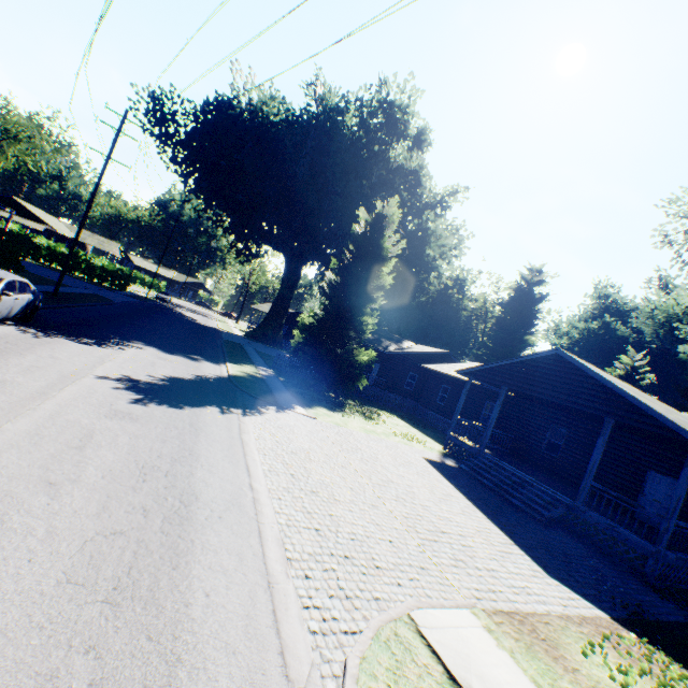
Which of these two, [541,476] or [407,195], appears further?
[407,195]

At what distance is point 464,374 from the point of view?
20172mm

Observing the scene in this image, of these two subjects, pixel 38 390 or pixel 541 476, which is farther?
pixel 541 476

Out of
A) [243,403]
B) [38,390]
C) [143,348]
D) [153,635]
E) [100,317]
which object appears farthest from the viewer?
[100,317]

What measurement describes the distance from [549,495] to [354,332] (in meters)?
13.6

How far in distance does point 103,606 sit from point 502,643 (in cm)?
539

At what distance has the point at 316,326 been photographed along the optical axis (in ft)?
74.6

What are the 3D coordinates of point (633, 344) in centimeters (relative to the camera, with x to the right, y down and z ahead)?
(4398, 8, 5222)

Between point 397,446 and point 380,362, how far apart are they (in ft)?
58.8

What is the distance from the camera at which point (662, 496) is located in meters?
14.6

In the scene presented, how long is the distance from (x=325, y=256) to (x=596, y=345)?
146ft

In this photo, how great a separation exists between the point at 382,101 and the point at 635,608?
174 ft

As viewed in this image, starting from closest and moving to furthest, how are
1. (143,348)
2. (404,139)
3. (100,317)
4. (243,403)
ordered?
1. (243,403)
2. (143,348)
3. (100,317)
4. (404,139)

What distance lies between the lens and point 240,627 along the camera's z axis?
385 cm

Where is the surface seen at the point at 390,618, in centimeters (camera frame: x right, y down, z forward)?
(64, 379, 474)

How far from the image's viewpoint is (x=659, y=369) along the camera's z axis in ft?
163

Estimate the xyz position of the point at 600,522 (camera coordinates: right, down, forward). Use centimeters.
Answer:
(898, 627, 1205)

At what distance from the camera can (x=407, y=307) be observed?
171ft

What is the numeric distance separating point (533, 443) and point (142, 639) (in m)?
21.7

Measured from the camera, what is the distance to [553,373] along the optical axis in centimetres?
1540

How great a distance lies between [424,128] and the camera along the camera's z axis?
45562 millimetres

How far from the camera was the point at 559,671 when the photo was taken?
5148mm

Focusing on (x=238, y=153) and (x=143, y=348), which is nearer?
(x=143, y=348)
